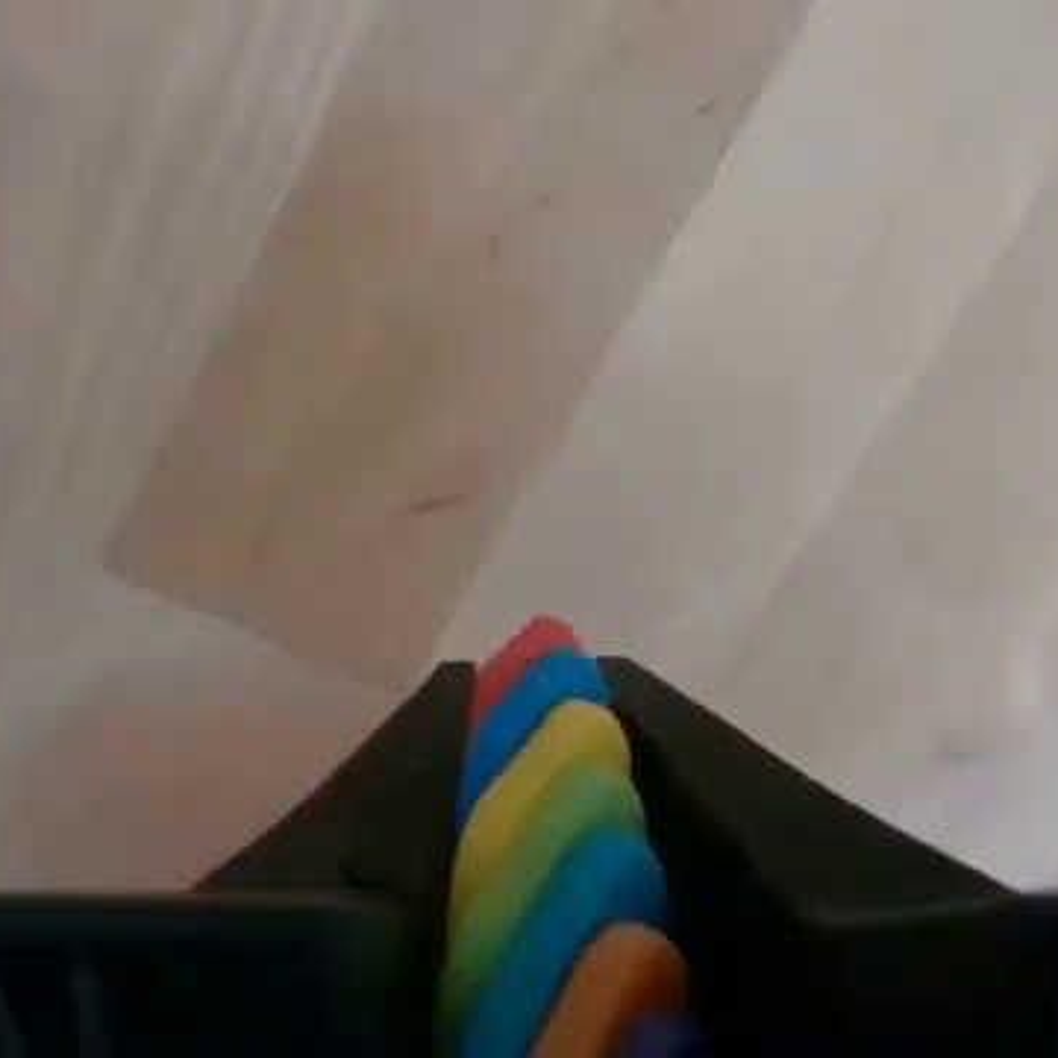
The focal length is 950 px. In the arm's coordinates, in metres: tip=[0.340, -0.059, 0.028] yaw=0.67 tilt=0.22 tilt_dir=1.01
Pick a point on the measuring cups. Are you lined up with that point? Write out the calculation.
Measuring cups: pixel (556, 839)
Where the gripper would land: (459, 596)
Gap right in the picture ≈ -0.008 m, after correcting for the viewing angle (in raw pixels, the point is right of the landing spot)
Gap up in the picture ≈ 0.004 m
Picture right, in the arm's axes = (cos(yaw), sin(yaw)) = (cos(0.67), sin(0.67)) = (0.784, 0.621)
Picture up, in the arm's axes = (-sin(yaw), cos(yaw)) = (-0.621, 0.784)
Move = gap right * picture right + gap up * picture up = -0.008 * (0.784, 0.621) + 0.004 * (-0.621, 0.784) = (-0.009, -0.002) m
New position = tip + move = (0.340, -0.059) + (-0.009, -0.002) = (0.331, -0.061) m
Length of the move = sqrt((-0.009)^2 + (-0.002)^2) = 0.009 m
Lined up (within 0.02 m)? 0.009 < 0.02, so yes
